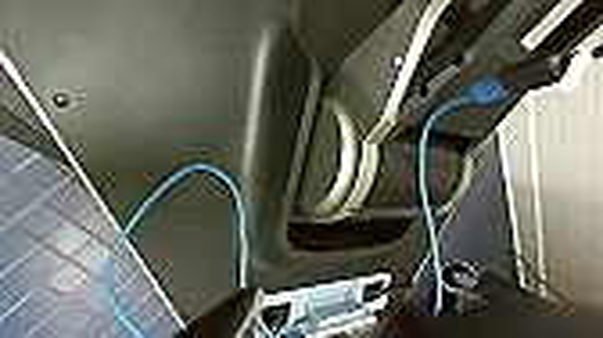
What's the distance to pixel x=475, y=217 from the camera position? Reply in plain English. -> Measured from the camera, pixel x=475, y=217 is 131.9 cm away.
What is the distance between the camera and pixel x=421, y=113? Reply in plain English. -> The range from the camera to pixel x=421, y=113 is 25.0 cm.
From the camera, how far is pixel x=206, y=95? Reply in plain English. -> The estimated depth of pixel x=206, y=95 from the camera is 27.0 cm.
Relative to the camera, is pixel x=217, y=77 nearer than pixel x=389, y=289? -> Yes
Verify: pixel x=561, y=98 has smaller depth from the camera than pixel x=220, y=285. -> No
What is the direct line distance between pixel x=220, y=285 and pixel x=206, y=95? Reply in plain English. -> In the real scene, pixel x=220, y=285 and pixel x=206, y=95 are separated by 17.9 cm, point to point.
